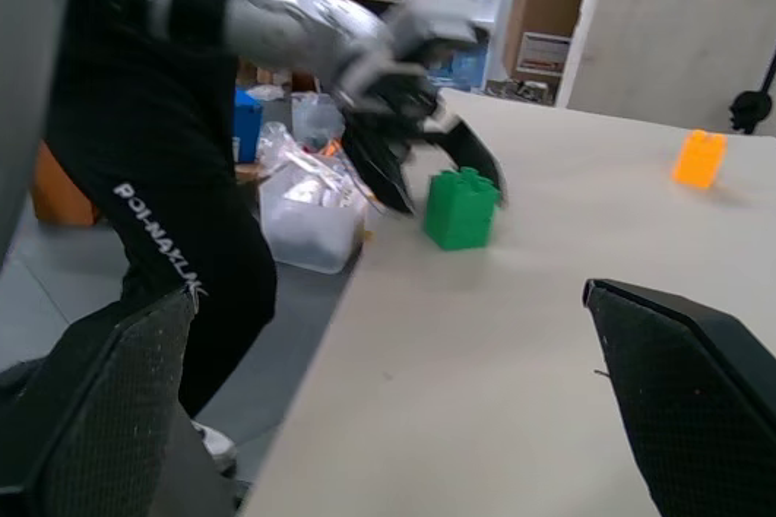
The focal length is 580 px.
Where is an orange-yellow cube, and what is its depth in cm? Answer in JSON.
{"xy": [703, 148], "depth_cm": 50.0}
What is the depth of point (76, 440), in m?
0.06
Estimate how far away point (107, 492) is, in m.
0.07
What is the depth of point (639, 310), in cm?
8.7
